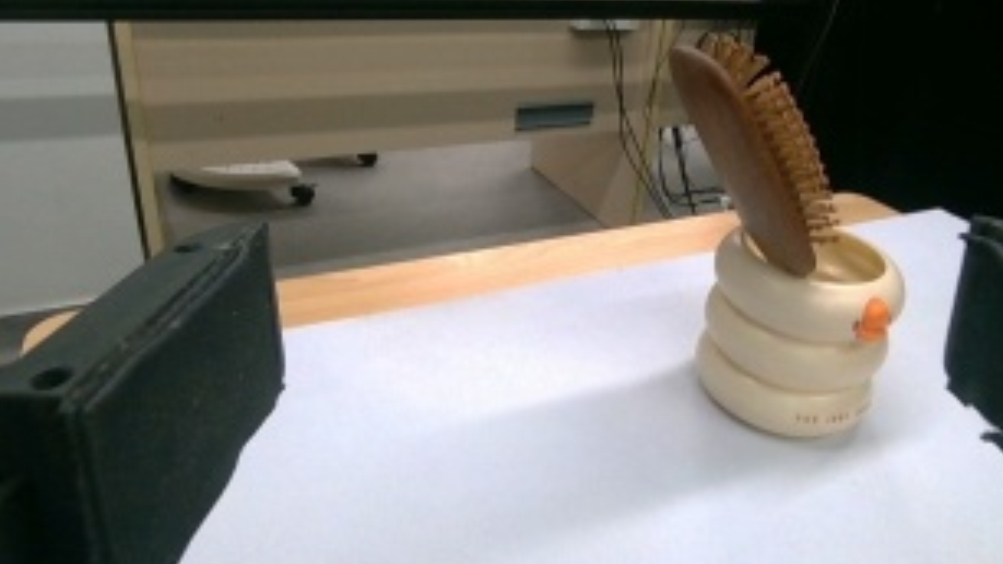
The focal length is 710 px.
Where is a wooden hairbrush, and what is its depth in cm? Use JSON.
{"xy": [735, 96], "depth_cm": 31.1}
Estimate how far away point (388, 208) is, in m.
2.02
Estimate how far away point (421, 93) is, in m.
1.55
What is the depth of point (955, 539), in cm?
34.6
